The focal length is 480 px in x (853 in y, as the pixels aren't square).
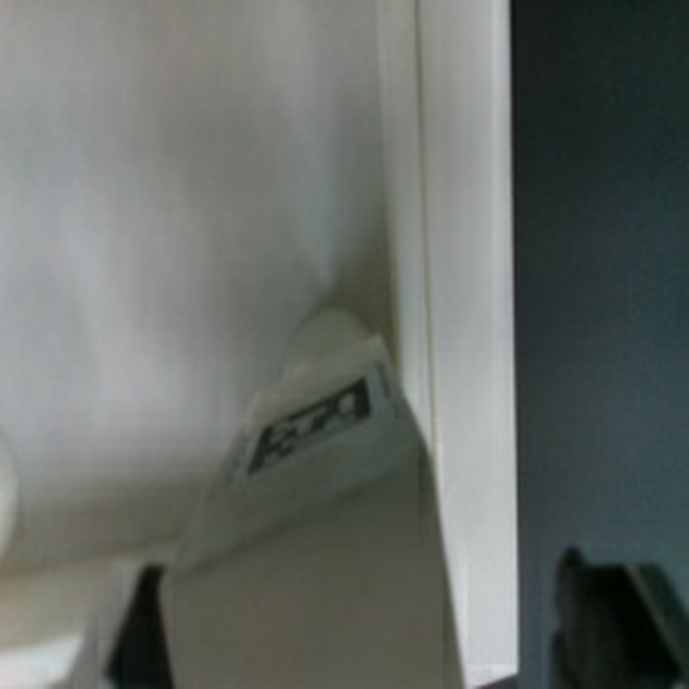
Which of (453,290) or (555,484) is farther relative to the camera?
(555,484)

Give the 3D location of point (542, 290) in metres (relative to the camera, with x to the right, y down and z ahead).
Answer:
(0.060, -0.008, 0.152)

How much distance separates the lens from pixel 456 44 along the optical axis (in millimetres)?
113

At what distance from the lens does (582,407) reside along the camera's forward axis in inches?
6.25

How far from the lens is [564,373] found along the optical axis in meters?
0.157

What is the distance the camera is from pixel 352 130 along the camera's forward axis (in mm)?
141

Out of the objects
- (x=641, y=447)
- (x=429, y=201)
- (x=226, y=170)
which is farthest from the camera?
(x=641, y=447)

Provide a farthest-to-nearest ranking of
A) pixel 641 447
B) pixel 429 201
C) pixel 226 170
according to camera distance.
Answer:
pixel 641 447, pixel 226 170, pixel 429 201

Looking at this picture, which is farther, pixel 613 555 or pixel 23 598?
pixel 613 555

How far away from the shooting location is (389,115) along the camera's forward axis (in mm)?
140

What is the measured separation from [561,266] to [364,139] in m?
0.065

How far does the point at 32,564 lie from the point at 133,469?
0.125ft

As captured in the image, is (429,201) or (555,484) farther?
(555,484)

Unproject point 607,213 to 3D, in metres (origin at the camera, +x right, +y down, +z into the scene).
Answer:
(0.079, -0.022, 0.150)

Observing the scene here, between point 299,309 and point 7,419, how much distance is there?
0.299ft

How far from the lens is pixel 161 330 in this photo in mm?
147

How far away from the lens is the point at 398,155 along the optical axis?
0.117 meters

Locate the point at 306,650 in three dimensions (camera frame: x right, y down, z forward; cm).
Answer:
(-0.7, 2.8, 7.7)

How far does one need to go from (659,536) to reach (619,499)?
0.018m

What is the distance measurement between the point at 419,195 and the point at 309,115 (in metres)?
0.039

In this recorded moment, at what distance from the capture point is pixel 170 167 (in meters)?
0.140

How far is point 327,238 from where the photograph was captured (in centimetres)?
14.5

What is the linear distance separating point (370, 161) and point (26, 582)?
13.0cm
